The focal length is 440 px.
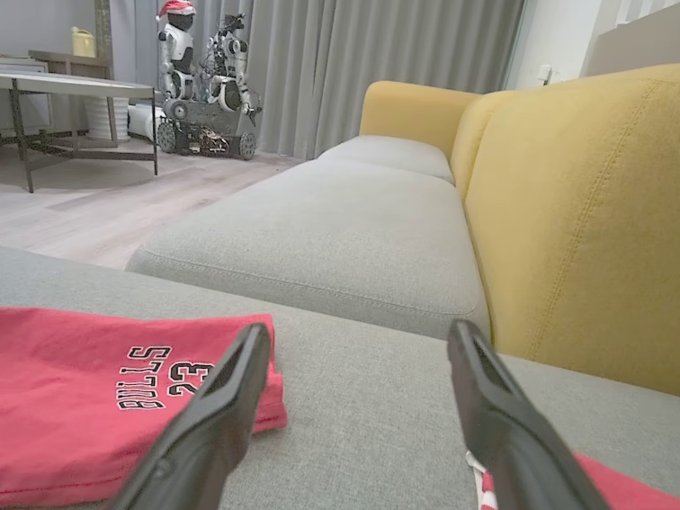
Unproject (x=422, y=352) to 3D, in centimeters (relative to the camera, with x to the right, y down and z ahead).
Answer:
(7.7, 9.0, 40.5)

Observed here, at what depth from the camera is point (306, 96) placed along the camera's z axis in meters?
3.725

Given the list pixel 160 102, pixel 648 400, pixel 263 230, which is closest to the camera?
pixel 648 400

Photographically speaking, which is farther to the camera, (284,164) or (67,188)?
(284,164)

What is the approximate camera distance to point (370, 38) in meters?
3.513

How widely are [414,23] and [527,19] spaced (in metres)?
0.827

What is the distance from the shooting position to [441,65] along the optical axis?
11.388 feet

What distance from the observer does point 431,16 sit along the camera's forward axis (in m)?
3.392

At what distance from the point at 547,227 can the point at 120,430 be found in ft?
1.647

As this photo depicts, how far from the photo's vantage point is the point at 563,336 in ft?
1.699

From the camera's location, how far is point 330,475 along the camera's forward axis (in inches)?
9.64

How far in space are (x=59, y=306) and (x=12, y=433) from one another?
0.191m

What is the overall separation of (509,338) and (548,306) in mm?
83

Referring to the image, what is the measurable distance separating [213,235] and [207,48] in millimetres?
3215

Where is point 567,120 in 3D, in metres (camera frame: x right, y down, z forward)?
(0.302, -0.179, 0.599)

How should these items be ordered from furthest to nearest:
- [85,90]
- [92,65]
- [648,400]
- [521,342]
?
[92,65] > [85,90] > [521,342] > [648,400]

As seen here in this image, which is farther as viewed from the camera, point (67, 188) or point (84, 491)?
point (67, 188)

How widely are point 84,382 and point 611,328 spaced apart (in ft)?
1.704

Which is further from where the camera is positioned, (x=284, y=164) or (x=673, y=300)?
(x=284, y=164)

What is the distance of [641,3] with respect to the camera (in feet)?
4.827

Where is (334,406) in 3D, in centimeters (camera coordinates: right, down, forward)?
(-0.4, 10.6, 30.3)

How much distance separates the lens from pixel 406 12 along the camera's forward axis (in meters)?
3.411

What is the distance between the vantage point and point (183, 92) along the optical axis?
139.84 inches
